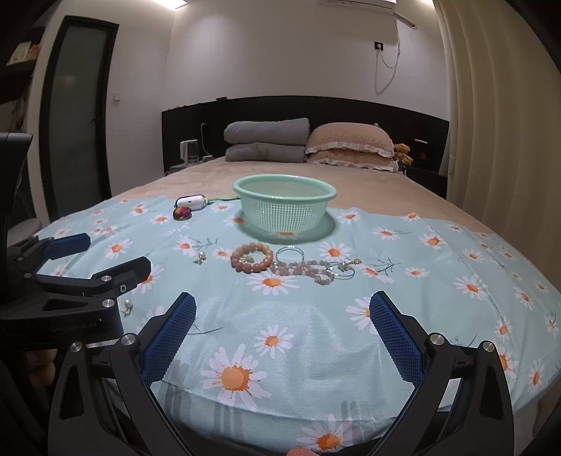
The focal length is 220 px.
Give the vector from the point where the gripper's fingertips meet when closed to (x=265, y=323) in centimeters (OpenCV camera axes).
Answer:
(-1.5, 5.7, 8.2)

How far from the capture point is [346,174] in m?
1.069

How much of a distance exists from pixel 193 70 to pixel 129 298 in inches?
99.79

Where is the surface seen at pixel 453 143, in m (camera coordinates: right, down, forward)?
(1.380, -0.708, 1.186)

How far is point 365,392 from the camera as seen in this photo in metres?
0.138

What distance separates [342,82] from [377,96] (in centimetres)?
34.5

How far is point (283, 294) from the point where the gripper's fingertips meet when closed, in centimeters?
12.5

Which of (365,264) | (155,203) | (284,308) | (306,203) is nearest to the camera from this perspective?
(284,308)

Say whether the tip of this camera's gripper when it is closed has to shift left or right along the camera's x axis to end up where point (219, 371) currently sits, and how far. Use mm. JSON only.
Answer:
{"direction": "left", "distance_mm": 57}

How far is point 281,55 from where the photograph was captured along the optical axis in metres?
1.567

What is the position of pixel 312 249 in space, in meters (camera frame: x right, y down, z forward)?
(0.054, 0.028, 0.355)

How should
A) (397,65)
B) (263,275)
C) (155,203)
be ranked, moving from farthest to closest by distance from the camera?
(397,65) → (155,203) → (263,275)

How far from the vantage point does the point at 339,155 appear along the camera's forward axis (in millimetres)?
1468

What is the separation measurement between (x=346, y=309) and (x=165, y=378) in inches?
8.05

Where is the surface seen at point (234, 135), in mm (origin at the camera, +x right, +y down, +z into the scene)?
(-347, -745, 1502)

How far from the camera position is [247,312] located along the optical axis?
0.224 m

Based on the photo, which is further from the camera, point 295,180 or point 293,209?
point 295,180

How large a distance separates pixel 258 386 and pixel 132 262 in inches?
5.64

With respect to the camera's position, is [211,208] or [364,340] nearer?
[364,340]

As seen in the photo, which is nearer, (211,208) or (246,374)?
(246,374)

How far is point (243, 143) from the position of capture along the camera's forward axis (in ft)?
5.044

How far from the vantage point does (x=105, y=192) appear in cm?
146.1

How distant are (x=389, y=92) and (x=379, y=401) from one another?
7.244 feet

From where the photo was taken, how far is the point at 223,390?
148 mm

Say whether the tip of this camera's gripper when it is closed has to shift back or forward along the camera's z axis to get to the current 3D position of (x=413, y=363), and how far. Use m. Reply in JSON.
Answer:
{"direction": "back", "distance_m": 0.071}

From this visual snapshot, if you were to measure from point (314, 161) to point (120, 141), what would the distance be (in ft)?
5.959

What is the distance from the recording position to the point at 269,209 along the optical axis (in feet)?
1.193
